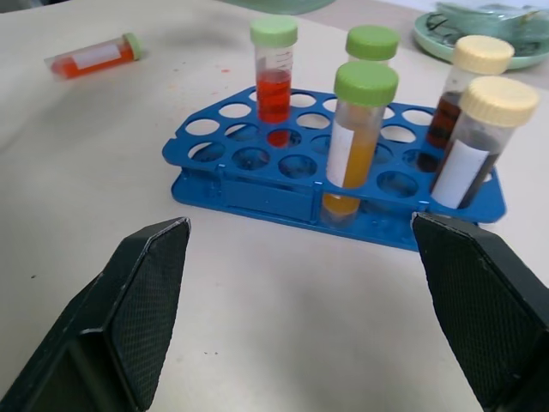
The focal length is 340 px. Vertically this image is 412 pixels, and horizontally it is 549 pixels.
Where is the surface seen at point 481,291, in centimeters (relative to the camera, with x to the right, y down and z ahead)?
(4.3, 1.8, 6.9)

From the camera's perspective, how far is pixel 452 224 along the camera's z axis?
8.4cm

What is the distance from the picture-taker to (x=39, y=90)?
0.407 metres

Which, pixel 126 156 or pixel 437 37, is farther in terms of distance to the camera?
pixel 437 37

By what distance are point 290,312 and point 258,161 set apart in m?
0.109

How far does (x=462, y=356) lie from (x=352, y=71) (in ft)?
0.503

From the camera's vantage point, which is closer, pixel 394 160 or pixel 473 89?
pixel 473 89

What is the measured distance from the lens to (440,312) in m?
0.084

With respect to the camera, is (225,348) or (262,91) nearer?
(225,348)

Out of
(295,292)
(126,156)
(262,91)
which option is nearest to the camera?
(295,292)

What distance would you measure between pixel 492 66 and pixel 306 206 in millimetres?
147

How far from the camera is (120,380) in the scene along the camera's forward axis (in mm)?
60

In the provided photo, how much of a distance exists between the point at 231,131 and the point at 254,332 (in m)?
0.162

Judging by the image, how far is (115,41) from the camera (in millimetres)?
450

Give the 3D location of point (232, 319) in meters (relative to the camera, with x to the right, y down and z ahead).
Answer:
(-0.024, 0.070, 0.206)

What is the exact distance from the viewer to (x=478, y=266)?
0.230ft

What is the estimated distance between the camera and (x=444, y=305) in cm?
8.2

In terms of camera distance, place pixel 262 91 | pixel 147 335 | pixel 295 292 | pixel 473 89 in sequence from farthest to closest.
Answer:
1. pixel 262 91
2. pixel 295 292
3. pixel 473 89
4. pixel 147 335

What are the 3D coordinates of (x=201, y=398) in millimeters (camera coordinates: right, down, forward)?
(-37, 101, 176)

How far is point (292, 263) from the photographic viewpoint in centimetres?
23.7

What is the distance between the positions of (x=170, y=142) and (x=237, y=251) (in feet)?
0.323

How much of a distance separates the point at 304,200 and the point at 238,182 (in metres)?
0.048

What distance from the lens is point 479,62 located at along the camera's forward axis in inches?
8.34
